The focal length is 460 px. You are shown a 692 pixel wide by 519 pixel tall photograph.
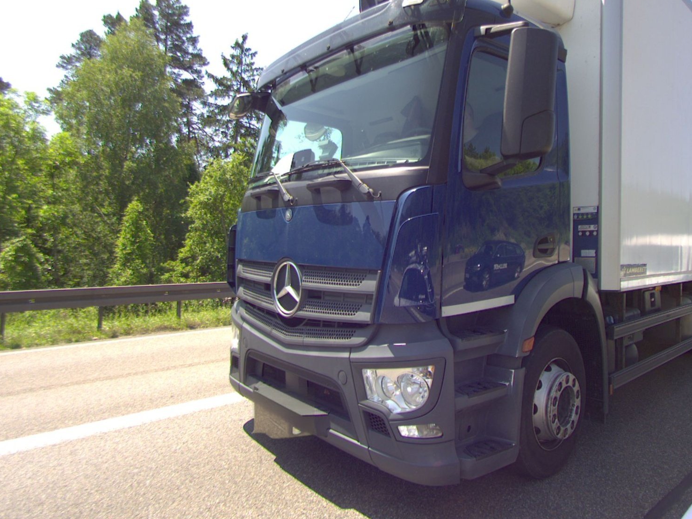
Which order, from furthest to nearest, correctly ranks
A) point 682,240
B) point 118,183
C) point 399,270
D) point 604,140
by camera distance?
point 118,183, point 682,240, point 604,140, point 399,270

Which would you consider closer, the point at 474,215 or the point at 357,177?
the point at 474,215

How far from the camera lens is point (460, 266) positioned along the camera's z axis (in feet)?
8.21

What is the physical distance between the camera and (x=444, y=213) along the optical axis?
2425 mm

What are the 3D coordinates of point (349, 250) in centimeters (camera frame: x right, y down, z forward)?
(2, -5, 277)

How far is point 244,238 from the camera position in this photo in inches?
157

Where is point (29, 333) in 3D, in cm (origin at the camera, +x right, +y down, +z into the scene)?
(-513, 115, 773)

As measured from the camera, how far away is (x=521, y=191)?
9.20ft

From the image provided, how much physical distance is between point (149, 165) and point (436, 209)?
1074 inches

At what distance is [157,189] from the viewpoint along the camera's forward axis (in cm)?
2544

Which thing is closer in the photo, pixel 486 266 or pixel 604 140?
pixel 486 266

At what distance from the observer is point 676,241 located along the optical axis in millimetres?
4317

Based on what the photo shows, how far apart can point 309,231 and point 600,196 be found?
7.55ft

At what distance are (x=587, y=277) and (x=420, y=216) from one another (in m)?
1.53

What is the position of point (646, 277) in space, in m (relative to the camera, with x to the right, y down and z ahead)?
(2.51, 0.14, 3.80)

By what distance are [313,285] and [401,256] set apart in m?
0.75

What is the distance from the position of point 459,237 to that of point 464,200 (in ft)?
0.65

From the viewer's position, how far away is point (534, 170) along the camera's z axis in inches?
116

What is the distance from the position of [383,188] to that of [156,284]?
22.6 ft

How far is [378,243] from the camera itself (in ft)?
8.63

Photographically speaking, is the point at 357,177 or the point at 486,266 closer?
the point at 486,266

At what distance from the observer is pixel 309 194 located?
315 cm

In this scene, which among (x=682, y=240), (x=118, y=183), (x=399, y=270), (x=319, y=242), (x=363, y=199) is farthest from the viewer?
(x=118, y=183)
